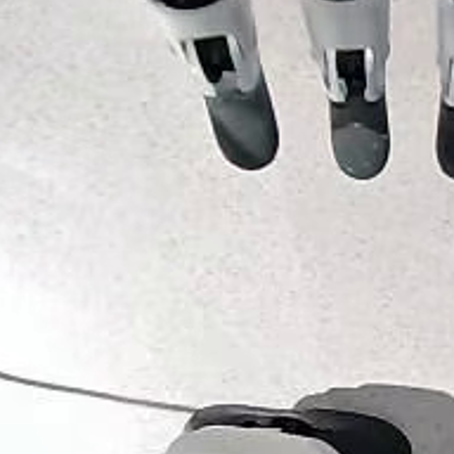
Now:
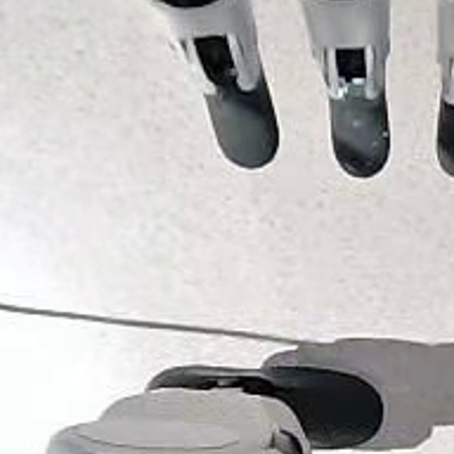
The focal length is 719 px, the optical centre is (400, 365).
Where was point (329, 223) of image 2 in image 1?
[368, 273]
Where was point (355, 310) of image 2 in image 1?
[389, 357]
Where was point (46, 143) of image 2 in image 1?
[107, 188]
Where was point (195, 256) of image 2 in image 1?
[240, 300]
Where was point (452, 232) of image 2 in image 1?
out of view
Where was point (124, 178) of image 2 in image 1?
[178, 224]
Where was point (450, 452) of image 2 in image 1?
out of view
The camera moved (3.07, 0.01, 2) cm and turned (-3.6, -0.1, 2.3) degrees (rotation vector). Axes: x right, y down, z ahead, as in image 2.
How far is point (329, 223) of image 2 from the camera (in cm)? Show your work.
Match in image 1: (368, 273)
Lens distortion: small
Corrected for the turn = (368, 273) rotated by (3.6, 0.1, -2.3) degrees = (364, 228)
Shift in x = 364 - 329 = 35 px
Pixels from centre = 364 - 400 = -36 px
Depth = (focal length * move right - pixels from centre * move ahead) / shift = (719 * 3.07 - (-36) * 2) / 35 = (2207.33 - (-72)) / 35 = 2279.33 / 35 = 65.1 cm
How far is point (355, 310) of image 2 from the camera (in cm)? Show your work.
Match in image 1: (389, 357)
Lens distortion: small
Corrected for the turn = (389, 357) rotated by (3.6, 0.1, -2.3) degrees = (389, 312)
Shift in x = 389 - 355 = 34 px
Pixels from centre = 389 - 400 = -11 px
Depth = (focal length * move right - pixels from centre * move ahead) / shift = (719 * 3.07 - (-11) * 2) / 34 = (2207.33 - (-22)) / 34 = 2229.33 / 34 = 65.6 cm
